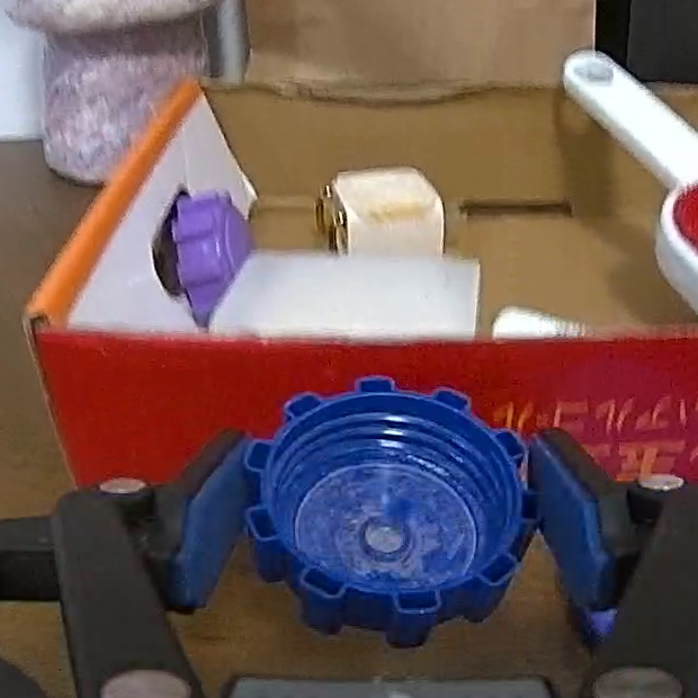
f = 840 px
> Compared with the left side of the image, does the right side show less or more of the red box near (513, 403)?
More
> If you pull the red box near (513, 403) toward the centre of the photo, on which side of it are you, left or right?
Left
